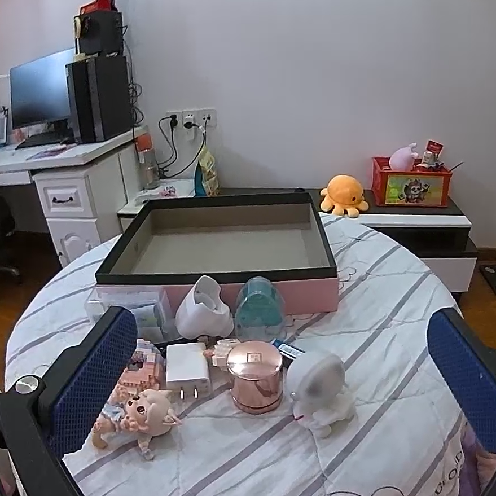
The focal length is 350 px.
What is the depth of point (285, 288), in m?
0.369
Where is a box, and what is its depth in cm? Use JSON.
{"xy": [416, 188], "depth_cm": 138.6}
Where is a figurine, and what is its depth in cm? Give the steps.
Location: (343, 196)
Edges: (324, 196), (363, 196)
Apparent span = 363 - 324 = 39 px
True span ≈ 15.7 cm
Depth = focal length · true span / apparent span = 350 · 15.7 / 39 = 140.9 cm
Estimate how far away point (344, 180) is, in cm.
135.6
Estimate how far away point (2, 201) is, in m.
1.547
